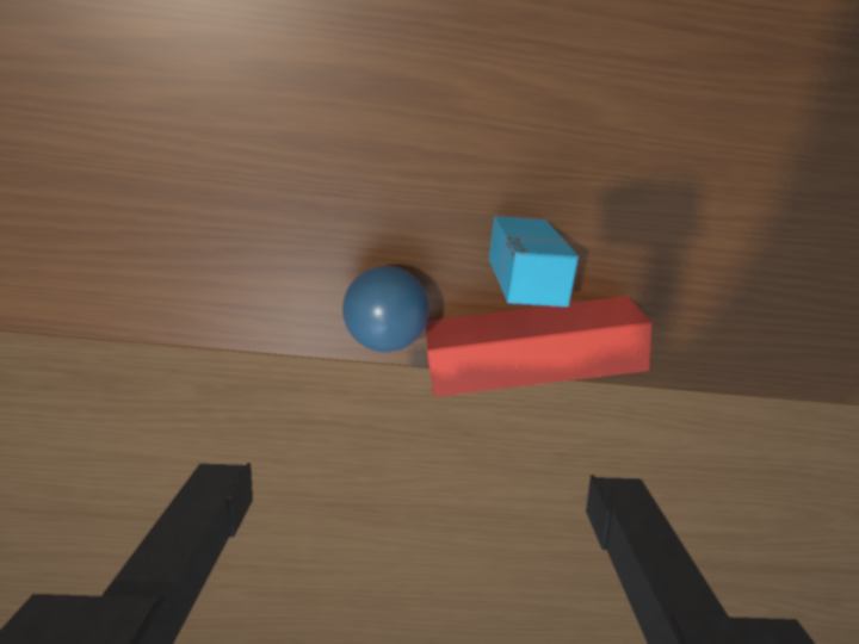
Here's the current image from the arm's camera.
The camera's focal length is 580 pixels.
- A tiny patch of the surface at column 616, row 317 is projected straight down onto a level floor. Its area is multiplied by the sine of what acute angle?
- approximately 0°
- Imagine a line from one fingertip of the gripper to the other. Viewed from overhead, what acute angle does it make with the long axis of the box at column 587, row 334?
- approximately 9°
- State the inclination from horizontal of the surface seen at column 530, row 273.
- approximately 0°
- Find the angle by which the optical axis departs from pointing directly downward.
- approximately 25°
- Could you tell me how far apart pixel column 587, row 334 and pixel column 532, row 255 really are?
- approximately 6cm
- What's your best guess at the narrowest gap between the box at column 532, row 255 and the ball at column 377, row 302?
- approximately 3cm
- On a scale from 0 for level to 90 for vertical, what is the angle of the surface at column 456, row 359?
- approximately 0°
